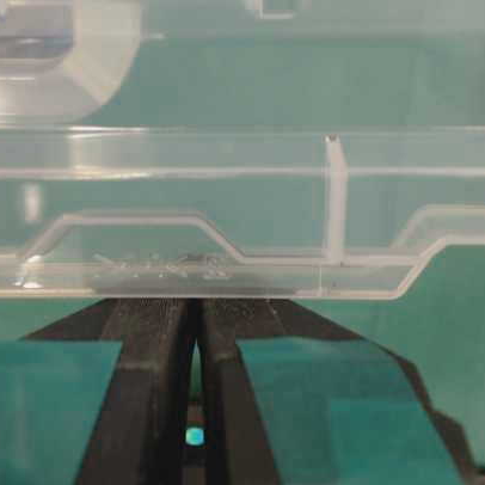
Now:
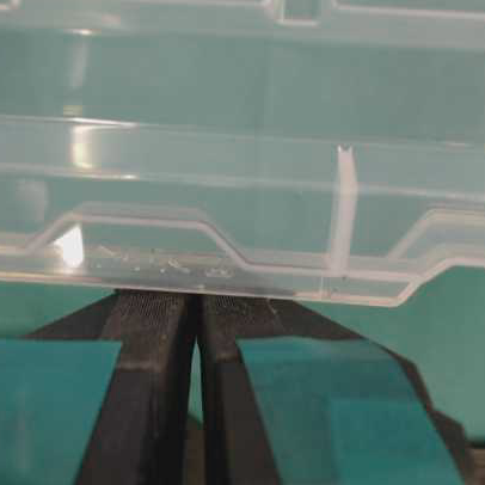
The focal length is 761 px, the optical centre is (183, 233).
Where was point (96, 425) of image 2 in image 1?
on the gripper
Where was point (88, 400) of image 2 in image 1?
on the gripper
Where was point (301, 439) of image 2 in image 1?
on the gripper
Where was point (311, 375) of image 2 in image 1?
on the gripper
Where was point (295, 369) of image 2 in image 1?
on the gripper
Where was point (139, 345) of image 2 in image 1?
on the gripper
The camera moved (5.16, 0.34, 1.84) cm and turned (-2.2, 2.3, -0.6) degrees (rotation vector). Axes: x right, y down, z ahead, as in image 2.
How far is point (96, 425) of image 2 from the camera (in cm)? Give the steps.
In image 1: it moves with the camera, so can't triangulate
Depth by eye ≈ 7.5 cm
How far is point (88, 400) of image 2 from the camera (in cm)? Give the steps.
In image 1: it moves with the camera, so can't triangulate
Depth by eye ≈ 8.0 cm
